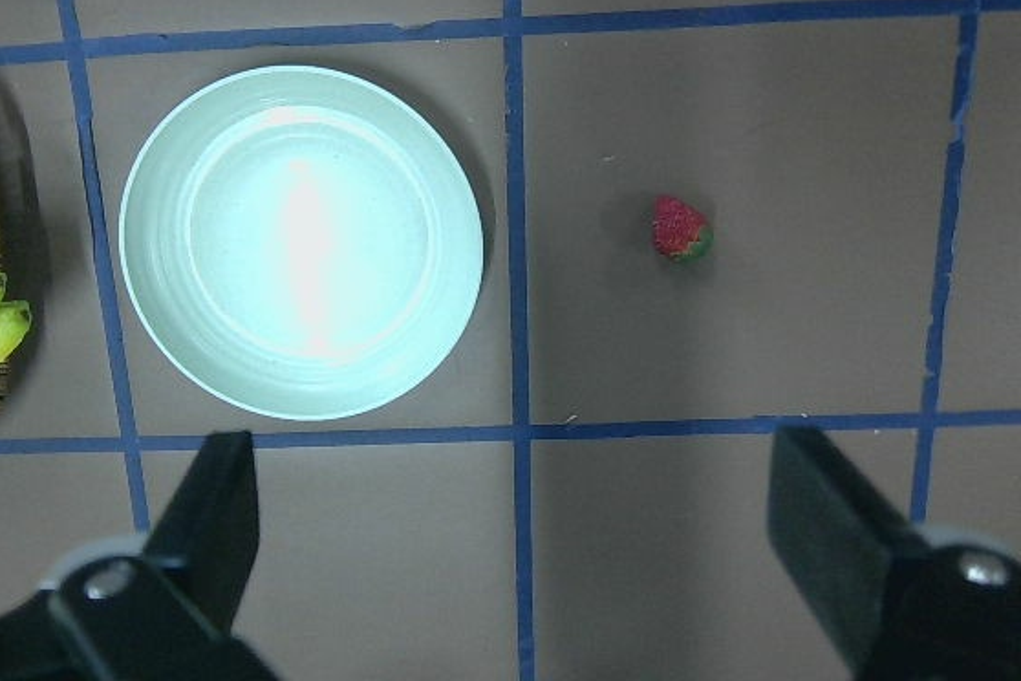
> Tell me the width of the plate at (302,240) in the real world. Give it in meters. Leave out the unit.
0.195
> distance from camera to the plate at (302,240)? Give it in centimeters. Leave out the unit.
47.9
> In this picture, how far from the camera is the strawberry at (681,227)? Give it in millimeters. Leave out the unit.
452
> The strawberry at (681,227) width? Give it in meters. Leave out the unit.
0.029
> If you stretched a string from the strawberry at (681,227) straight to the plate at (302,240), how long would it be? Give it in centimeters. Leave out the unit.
20.6
